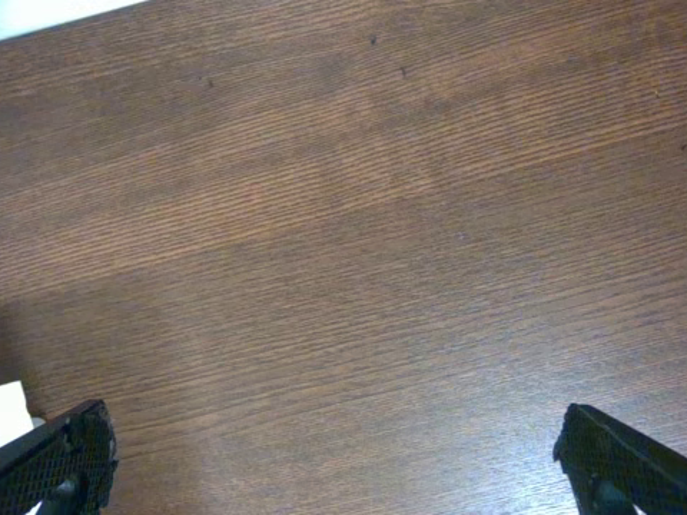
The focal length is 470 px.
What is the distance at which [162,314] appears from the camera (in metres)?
0.264

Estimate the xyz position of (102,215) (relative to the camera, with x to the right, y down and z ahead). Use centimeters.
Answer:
(-13.9, -2.4, 26.5)

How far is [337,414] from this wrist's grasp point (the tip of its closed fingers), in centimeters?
17.6

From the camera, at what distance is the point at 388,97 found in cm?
26.5

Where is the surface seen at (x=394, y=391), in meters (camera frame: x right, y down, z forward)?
(0.029, 0.075, 0.263)

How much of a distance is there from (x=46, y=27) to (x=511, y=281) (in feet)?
1.009

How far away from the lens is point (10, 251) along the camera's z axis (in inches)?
10.42

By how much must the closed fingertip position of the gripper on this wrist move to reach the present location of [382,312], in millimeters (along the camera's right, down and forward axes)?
(24, -3, 168)

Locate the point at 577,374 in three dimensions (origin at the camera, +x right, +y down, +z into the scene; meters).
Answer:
(0.132, 0.066, 0.263)

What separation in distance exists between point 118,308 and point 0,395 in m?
0.070

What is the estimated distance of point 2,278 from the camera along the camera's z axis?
10.41 inches

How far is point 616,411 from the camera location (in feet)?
0.860

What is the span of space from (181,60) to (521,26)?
7.77 inches

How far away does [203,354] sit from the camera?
0.864ft

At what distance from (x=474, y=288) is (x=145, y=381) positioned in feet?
0.639

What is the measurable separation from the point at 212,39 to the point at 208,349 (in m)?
0.179

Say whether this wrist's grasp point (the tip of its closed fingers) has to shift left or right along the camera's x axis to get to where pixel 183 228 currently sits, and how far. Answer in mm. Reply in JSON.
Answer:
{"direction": "left", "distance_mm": 89}

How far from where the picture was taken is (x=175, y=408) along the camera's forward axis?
10.36 inches

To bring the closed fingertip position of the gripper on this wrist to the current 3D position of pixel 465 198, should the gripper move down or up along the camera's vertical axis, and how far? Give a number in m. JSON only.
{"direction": "up", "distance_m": 0.068}

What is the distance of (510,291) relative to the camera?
0.263 metres

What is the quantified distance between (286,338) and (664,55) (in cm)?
26.9

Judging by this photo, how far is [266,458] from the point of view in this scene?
26.3cm
